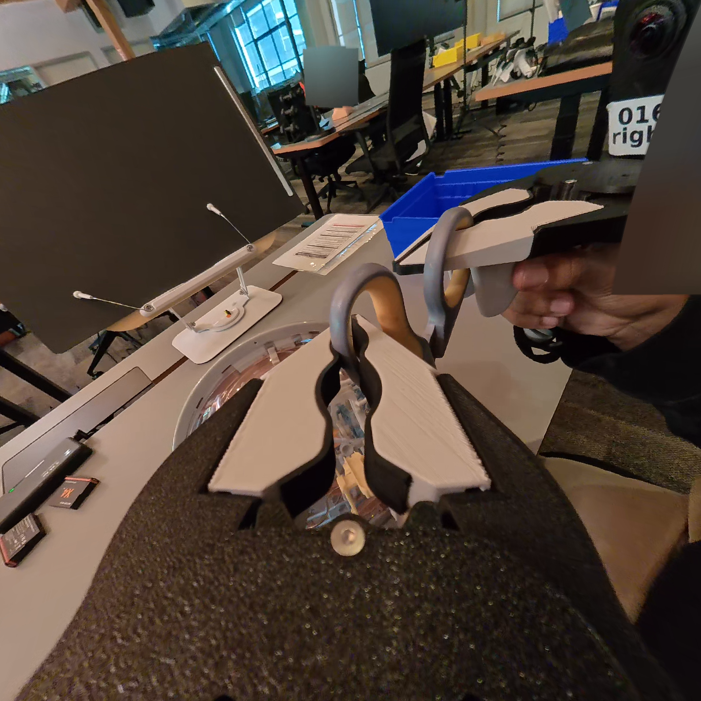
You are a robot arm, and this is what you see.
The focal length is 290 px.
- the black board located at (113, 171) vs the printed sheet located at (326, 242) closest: the black board
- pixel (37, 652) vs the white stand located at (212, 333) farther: the white stand located at (212, 333)
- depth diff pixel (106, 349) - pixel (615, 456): 1123 mm
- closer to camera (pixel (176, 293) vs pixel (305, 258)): pixel (176, 293)
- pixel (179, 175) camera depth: 471 mm
